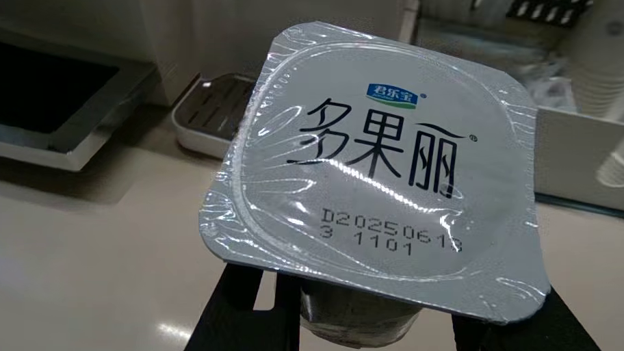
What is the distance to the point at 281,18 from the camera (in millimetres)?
403

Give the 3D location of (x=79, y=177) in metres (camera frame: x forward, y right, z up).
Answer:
(0.420, -0.215, -0.003)

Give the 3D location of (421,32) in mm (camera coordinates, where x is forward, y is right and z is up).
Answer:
(386, 95, 123)

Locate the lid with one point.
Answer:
[372, 170]

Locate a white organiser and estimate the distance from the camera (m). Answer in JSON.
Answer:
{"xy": [566, 157], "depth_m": 0.380}

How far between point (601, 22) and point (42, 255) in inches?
19.83

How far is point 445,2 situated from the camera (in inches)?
14.72

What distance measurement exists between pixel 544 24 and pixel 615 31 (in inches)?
2.26

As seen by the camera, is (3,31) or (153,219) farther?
(3,31)

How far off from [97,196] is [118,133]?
0.081 metres

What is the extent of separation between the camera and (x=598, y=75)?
388 mm

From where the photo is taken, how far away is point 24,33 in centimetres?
44.7

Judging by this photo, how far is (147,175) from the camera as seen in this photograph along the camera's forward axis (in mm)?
425

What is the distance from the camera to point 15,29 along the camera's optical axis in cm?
44.7

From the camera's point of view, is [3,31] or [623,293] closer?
[623,293]

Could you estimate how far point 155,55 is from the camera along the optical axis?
424mm

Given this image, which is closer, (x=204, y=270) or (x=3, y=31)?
(x=204, y=270)

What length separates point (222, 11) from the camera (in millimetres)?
415

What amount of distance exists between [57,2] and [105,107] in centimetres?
10.4
